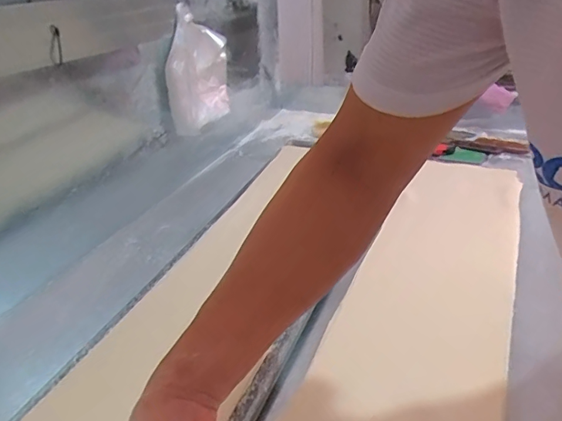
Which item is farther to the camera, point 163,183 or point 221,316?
point 163,183

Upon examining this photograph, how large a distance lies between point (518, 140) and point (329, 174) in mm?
964

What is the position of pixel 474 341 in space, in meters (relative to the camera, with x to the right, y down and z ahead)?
(0.263, 0.178, 0.621)

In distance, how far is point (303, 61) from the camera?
5.715 feet

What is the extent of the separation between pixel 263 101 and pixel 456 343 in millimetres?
1098

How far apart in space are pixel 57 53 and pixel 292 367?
603mm

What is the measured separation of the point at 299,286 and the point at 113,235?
0.659 metres

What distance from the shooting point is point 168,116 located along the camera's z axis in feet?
3.426

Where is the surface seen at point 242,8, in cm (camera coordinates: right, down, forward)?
(-11.0, -57.0, 126.9)

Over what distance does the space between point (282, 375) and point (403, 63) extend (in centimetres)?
42.6

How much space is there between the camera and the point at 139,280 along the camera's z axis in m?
0.802

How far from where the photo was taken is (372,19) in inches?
99.40

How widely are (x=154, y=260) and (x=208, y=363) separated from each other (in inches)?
20.18

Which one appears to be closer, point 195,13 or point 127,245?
point 127,245

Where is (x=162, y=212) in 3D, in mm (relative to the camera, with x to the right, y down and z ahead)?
(-280, 6, 1066)

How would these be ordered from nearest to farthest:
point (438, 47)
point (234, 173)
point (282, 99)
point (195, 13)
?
point (438, 47)
point (195, 13)
point (234, 173)
point (282, 99)

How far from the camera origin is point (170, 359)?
0.387 m

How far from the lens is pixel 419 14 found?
292 mm

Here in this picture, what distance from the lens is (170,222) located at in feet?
3.382

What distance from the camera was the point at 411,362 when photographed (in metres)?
0.593

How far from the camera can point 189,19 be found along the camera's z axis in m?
1.018

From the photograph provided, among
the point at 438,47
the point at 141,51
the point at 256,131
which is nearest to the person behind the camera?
the point at 438,47

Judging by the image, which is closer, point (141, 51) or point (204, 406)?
point (204, 406)
